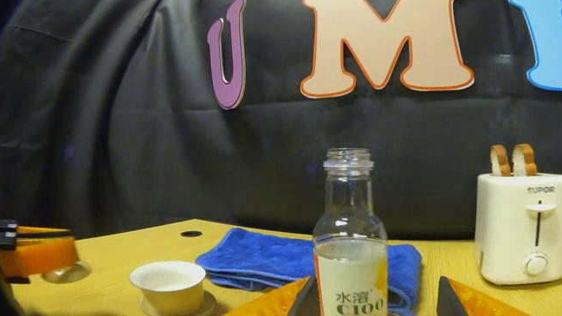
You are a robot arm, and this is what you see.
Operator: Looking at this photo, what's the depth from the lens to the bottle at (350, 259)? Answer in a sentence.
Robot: From the lens, the bottle at (350, 259) is about 196 millimeters away.
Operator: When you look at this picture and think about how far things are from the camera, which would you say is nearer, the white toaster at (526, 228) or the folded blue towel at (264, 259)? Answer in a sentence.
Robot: Of the white toaster at (526, 228) and the folded blue towel at (264, 259), the camera is closer to the white toaster.
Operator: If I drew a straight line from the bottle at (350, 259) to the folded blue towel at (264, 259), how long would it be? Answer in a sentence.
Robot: A string stretched from the bottle at (350, 259) to the folded blue towel at (264, 259) would measure 244 millimeters.
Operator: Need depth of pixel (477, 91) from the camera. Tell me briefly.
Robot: Pixel (477, 91) sits 415 millimeters from the camera.
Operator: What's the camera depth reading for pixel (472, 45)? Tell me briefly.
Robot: The distance from the camera to pixel (472, 45) is 415 millimeters.
